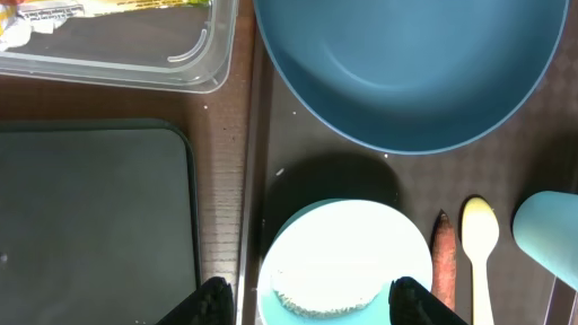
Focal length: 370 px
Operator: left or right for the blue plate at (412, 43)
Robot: My answer: right.
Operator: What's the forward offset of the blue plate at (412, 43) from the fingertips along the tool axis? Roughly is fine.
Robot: 0.21 meters ahead.
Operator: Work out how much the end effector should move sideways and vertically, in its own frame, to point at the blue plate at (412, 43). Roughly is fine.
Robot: Move 0.08 meters to the right and 0.04 meters up.
